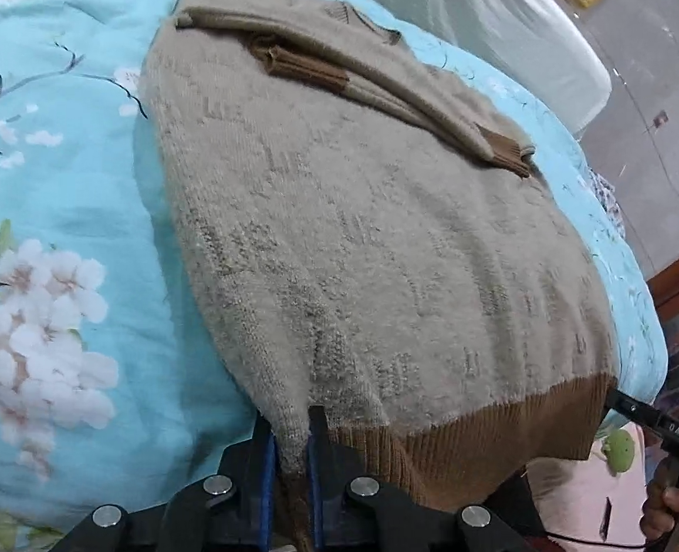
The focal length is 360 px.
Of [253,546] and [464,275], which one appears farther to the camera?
[464,275]

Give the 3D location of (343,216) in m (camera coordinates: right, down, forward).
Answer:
(0.002, -0.032, 0.193)

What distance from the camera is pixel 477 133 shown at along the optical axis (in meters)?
0.399

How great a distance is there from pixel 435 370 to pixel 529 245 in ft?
0.647

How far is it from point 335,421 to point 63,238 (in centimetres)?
13.9

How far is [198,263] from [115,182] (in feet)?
0.247

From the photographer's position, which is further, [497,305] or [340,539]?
[497,305]

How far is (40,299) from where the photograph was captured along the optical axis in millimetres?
100

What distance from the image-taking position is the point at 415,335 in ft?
0.566

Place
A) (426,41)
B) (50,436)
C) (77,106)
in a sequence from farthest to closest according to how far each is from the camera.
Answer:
(426,41), (77,106), (50,436)

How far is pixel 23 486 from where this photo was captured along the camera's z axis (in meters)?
0.066

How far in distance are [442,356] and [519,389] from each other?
0.218 ft

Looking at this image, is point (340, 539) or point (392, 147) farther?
point (392, 147)

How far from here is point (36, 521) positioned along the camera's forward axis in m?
0.064

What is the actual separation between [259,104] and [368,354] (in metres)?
0.183

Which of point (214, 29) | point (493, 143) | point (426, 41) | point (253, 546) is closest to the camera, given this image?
point (253, 546)

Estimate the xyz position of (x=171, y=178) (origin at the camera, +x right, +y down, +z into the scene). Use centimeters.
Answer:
(-7.5, -4.7, 14.9)

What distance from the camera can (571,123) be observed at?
97.0cm

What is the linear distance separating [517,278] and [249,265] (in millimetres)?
199

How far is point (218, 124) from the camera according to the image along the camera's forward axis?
0.624 feet

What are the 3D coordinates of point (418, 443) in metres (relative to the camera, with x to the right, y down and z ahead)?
(0.038, 0.075, 0.149)

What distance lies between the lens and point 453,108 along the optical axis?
1.255ft

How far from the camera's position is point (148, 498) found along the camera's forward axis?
0.090m
